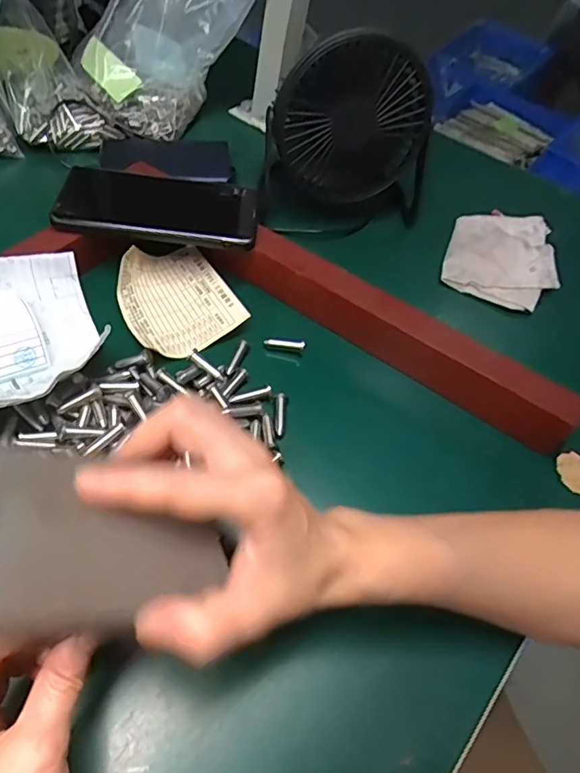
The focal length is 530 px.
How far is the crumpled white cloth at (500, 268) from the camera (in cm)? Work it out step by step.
Opposite edges: (440, 274), (558, 273)
True size ≈ 10.4 cm
Apparent size = √((558 − 440)² + (274 − 273)²) = 118 px
Distance = focal length × true size / apparent size = 530 × 10.4 / 118 = 46.7 cm
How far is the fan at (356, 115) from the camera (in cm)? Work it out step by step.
Opposite edges: (345, 30), (345, 208)
True size ≈ 15.6 cm
Apparent size = 208 − 30 = 178 px
Distance = focal length × true size / apparent size = 530 × 15.6 / 178 = 46.4 cm
